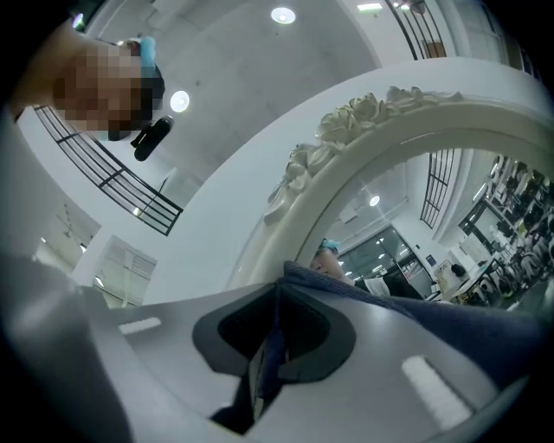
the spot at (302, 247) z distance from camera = 126 millimetres
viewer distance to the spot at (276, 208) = 128 millimetres
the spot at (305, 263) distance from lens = 132 millimetres
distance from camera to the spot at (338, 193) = 138 millimetres
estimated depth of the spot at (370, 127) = 112 millimetres
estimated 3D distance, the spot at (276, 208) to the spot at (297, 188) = 29 millimetres
